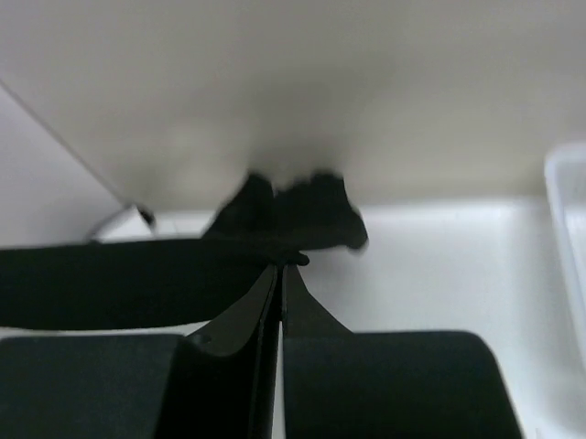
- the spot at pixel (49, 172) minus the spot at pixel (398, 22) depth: 38.8 centimetres.
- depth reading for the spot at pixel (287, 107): 57.3 centimetres.
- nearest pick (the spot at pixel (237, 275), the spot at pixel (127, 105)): The spot at pixel (237, 275).
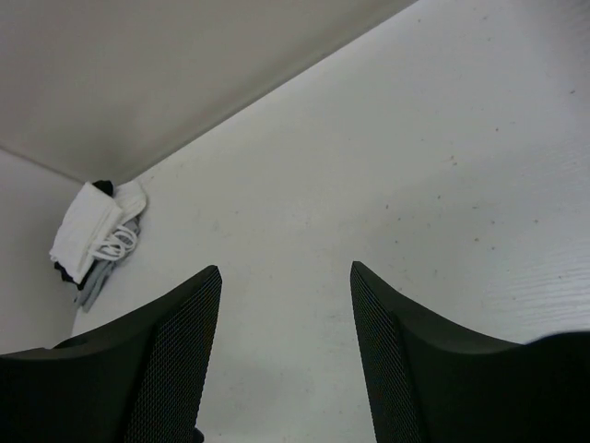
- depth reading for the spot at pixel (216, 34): 52.3 centimetres.
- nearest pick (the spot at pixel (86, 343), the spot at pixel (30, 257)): The spot at pixel (86, 343).
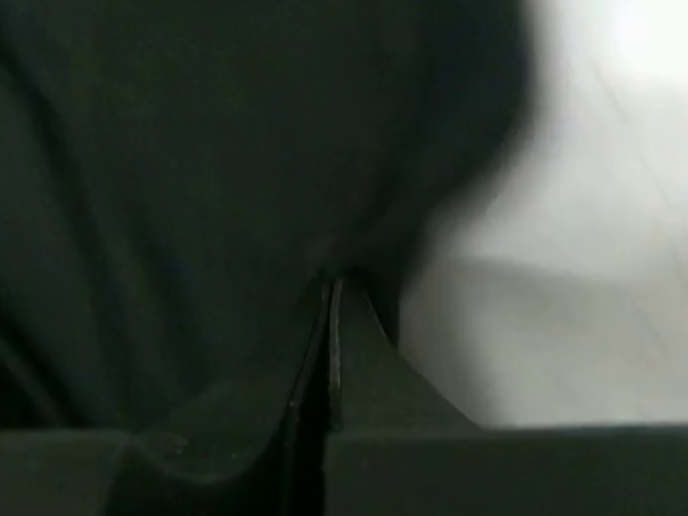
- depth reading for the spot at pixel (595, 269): 15.1 centimetres.
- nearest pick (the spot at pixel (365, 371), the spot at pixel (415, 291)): The spot at pixel (365, 371).
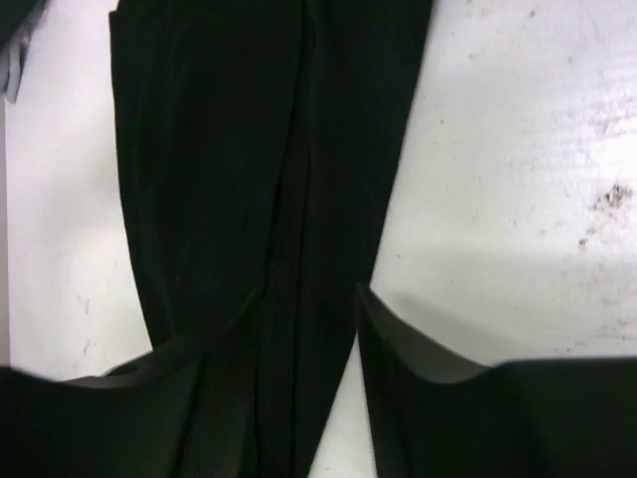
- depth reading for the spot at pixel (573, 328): 14.3 centimetres.
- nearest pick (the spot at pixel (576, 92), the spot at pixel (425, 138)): The spot at pixel (576, 92).
